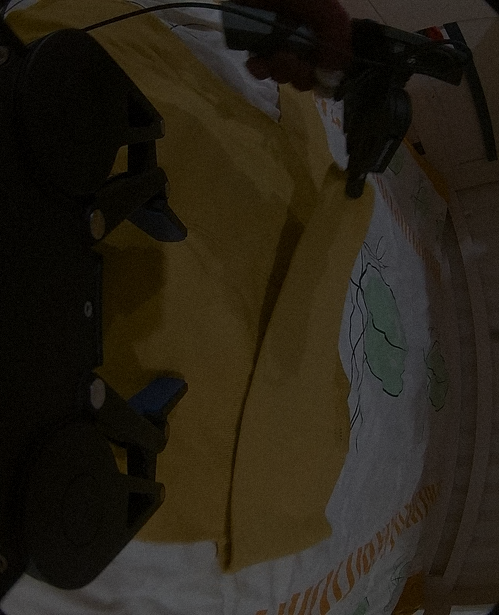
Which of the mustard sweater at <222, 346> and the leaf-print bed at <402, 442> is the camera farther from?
The leaf-print bed.

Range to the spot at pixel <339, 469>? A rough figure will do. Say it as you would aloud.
Two hundred forty-seven millimetres.

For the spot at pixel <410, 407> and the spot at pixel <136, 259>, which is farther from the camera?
The spot at pixel <410, 407>.

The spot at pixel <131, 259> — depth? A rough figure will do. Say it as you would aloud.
One hundred thirty-seven millimetres.

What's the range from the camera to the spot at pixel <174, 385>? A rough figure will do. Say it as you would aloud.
One hundred twenty-two millimetres.

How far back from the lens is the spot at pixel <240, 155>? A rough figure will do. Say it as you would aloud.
Two hundred twenty-five millimetres.

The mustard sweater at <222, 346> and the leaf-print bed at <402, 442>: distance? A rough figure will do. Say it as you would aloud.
Four hundred seventy-six millimetres.

